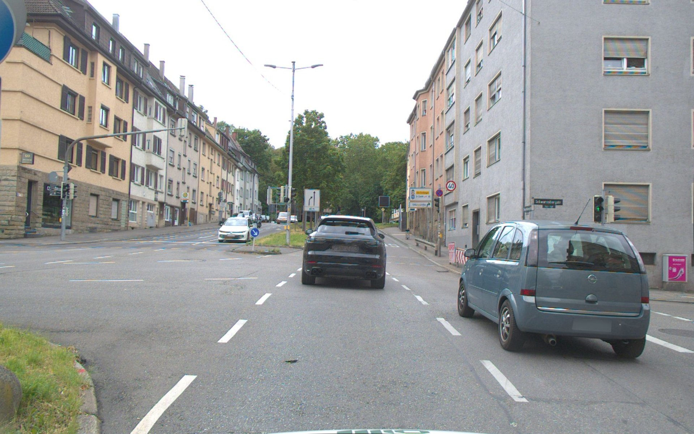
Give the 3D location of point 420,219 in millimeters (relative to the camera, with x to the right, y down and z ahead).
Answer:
(6271, 526, 53905)

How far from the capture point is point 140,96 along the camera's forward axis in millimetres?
50729

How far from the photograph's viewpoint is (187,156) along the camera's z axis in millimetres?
65736

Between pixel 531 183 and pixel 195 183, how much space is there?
5345cm

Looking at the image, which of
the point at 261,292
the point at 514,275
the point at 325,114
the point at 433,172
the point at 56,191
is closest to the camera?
the point at 514,275

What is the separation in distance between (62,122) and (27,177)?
17.4 feet

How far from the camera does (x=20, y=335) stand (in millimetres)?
6209

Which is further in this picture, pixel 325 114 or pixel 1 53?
pixel 325 114

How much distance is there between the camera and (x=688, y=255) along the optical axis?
853 inches

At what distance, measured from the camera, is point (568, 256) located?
679 cm

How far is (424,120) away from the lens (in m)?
50.9

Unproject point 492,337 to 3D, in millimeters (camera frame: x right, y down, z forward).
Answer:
(1886, 1596, 7882)

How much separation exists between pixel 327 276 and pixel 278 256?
13.3 meters

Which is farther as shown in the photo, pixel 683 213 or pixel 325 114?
pixel 325 114

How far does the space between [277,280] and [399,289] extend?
309cm

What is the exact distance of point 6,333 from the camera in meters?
5.99

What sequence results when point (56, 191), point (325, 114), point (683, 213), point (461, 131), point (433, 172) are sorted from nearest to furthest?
1. point (683, 213)
2. point (56, 191)
3. point (461, 131)
4. point (433, 172)
5. point (325, 114)

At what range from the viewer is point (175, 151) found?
61115 millimetres

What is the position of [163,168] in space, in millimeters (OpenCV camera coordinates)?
(-18010, -4068, 55669)

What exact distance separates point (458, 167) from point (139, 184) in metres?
28.7

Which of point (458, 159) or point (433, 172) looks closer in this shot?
point (458, 159)

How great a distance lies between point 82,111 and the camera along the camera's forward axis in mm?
39403

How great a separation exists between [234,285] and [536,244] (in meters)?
7.65
